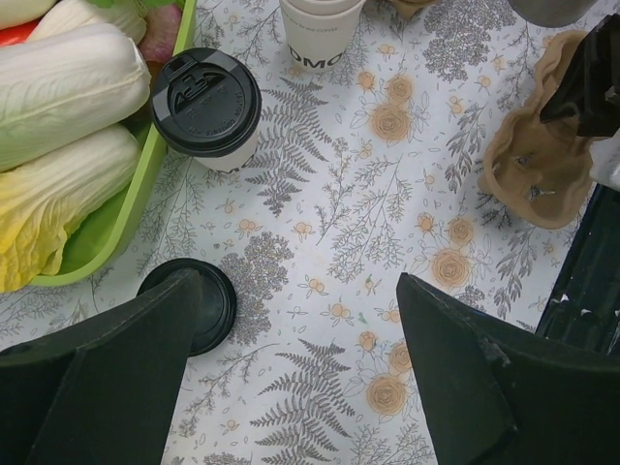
Does the takeout coffee come in wider than 5 cm?
Options: No | Yes
Yes
In the picture, does the path from the loose black lid to the takeout coffee go down or up?
Options: down | up
up
Picture the camera frozen in place: which way must the takeout coffee move to reach the horizontal centre of the image?
Options: right | left
right
